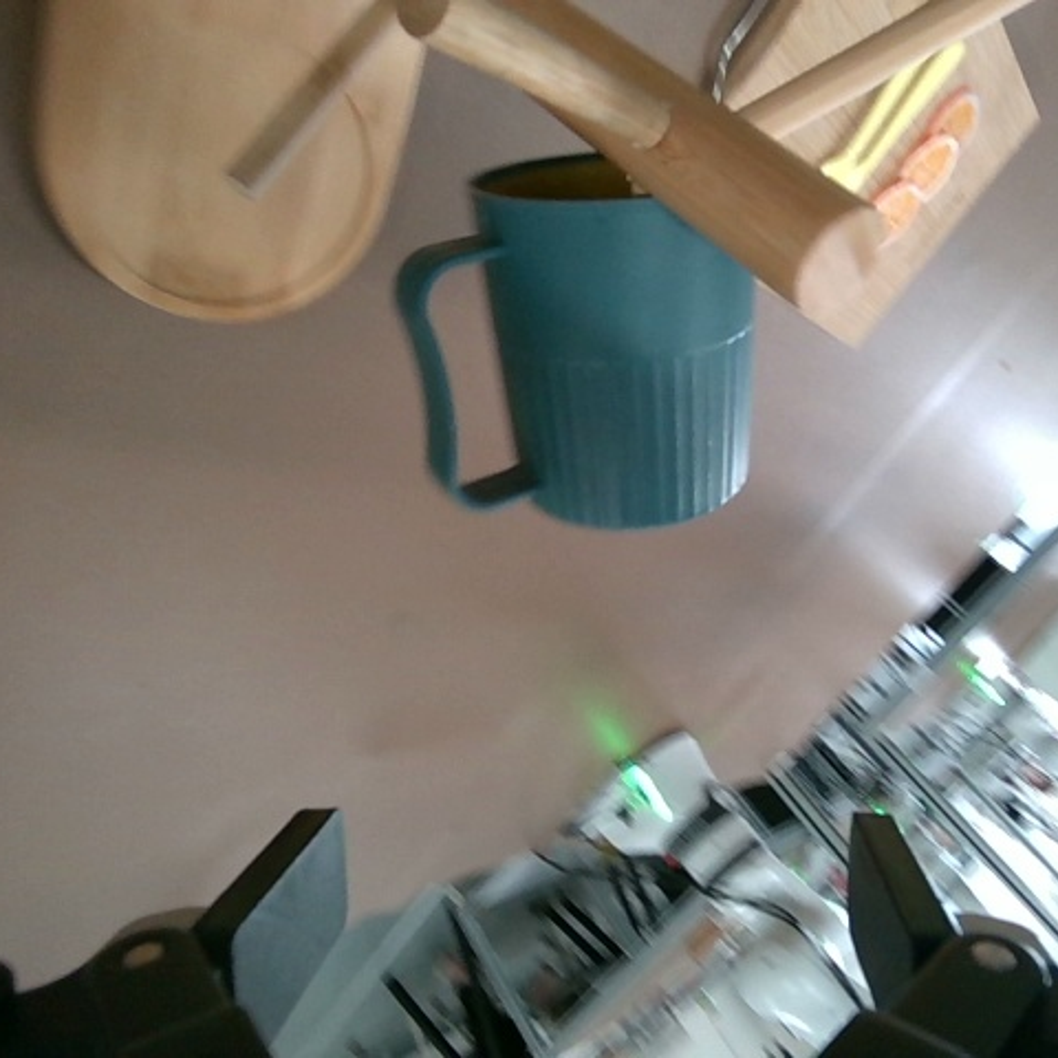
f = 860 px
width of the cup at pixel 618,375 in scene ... 3.8 inches.
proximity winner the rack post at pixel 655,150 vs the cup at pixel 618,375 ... The rack post.
